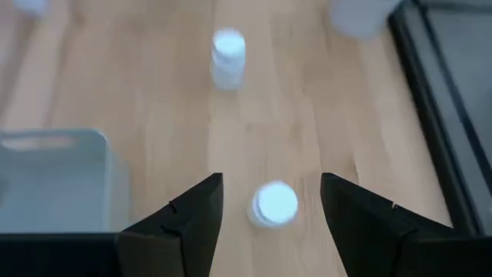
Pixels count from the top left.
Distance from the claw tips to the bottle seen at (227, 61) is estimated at 205 millimeters.
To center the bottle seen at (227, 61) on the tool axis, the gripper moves 33 millimeters left and 39 millimeters up.
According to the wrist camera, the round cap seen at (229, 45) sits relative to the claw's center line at 56 millimeters up.
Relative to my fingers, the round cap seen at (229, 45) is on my left.
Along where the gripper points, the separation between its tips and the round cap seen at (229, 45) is 198 millimeters.
